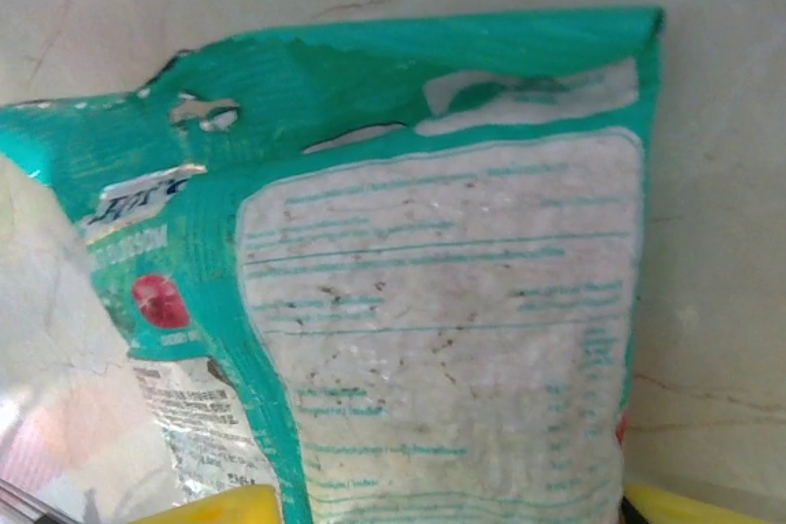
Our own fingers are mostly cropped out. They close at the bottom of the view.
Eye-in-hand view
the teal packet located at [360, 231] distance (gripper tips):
54 mm
